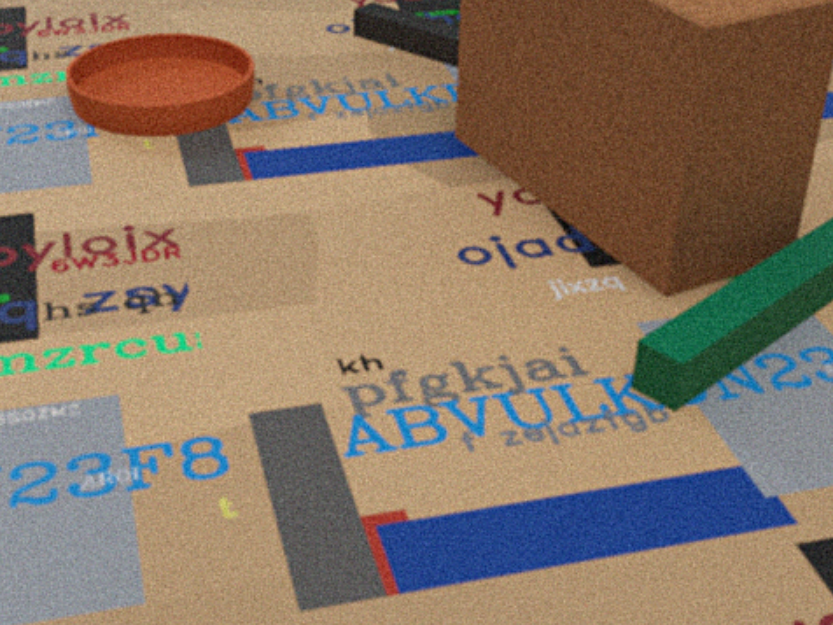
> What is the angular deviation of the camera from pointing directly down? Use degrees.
Approximately 57 deg.
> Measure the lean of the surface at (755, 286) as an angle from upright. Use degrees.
Approximately 90 deg.
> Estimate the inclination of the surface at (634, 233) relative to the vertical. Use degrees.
Approximately 0 deg.
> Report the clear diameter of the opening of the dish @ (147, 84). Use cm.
Approximately 5.3 centimeters.
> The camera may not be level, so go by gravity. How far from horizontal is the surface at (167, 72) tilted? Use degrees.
Approximately 0 deg.
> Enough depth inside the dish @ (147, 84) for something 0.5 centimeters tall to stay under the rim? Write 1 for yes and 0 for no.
1
